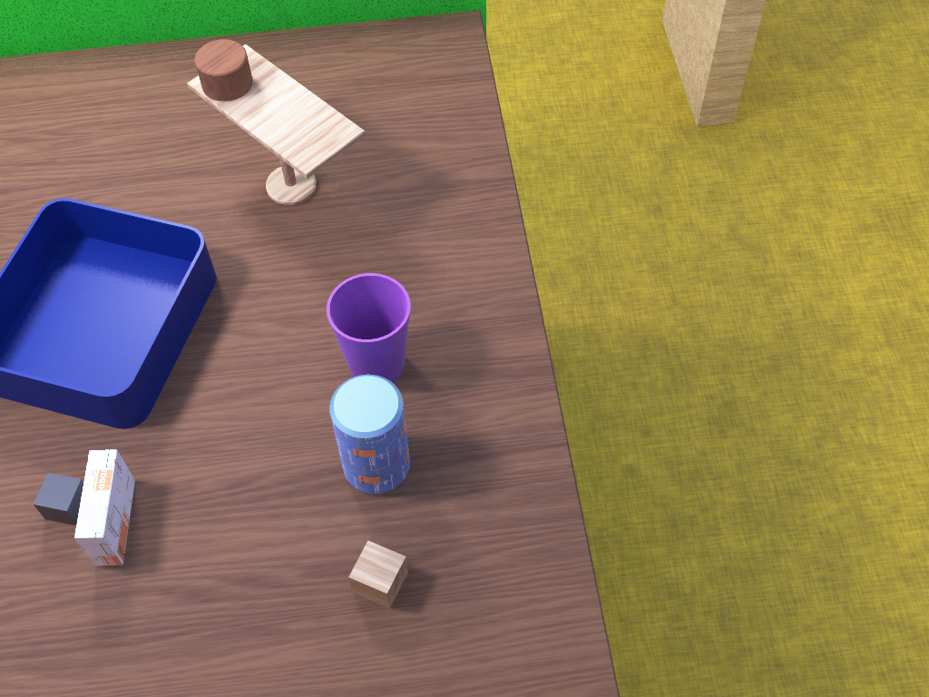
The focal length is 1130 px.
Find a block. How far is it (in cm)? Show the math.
Position in the image: (378, 574)
Opposite edges: (367, 598), (389, 550)
Apparent span = √((389 - 367)² + (598 - 550)²) = 53 px
Real span ≈ 4.8 cm
Distance = focal length · real span / apparent span = 1130 · 4.8 / 53 = 102.3 cm
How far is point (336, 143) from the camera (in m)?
1.166
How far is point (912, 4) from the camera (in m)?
2.616
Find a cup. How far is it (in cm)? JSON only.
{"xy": [371, 319], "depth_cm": 115.5}
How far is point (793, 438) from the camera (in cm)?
200.5
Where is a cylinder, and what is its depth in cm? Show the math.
Position in the image: (223, 70)
Opposite edges: (216, 40), (231, 100)
Apparent span = √((231 - 216)² + (100 - 40)²) = 62 px
Real span ≈ 6.5 cm
Distance = focal length · real span / apparent span = 1130 · 6.5 / 62 = 118.5 cm
